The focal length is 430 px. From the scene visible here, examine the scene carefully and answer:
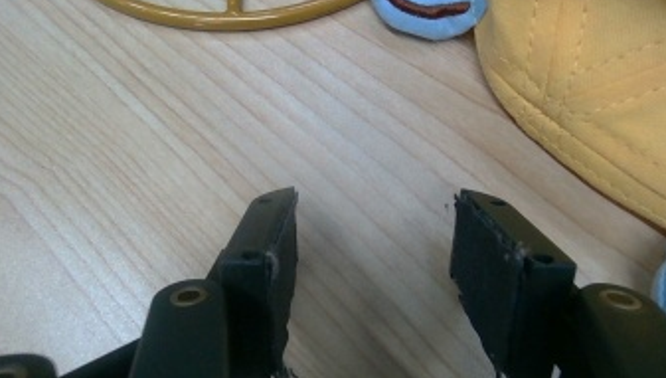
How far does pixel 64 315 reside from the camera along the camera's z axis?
10.5 centimetres

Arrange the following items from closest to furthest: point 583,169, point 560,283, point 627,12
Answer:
point 560,283 → point 627,12 → point 583,169

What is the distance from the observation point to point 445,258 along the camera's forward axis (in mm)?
111

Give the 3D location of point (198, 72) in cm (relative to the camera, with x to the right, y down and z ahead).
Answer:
(-4.2, -3.6, 13.5)

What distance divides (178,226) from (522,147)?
0.099 metres

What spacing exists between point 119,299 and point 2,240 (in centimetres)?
3.8

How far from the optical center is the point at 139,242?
0.371 ft

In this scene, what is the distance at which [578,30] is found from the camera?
0.105 meters

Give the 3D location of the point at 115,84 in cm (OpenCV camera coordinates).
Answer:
(-6.7, -3.2, 13.3)

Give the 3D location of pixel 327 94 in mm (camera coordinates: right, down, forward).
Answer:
(-2, -29, 132)

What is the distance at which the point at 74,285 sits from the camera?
0.356ft

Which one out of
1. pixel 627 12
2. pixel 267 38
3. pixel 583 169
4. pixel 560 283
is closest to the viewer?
pixel 560 283

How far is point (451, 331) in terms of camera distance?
0.104m

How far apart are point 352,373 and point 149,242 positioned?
0.204 feet

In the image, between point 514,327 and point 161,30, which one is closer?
point 514,327

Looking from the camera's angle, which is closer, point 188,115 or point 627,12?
point 627,12

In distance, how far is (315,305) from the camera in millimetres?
106

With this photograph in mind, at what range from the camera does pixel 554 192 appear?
11.9 centimetres

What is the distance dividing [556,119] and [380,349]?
0.254 feet

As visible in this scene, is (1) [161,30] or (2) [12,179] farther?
(1) [161,30]

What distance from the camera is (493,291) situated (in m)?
0.076

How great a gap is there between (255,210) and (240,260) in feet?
0.060
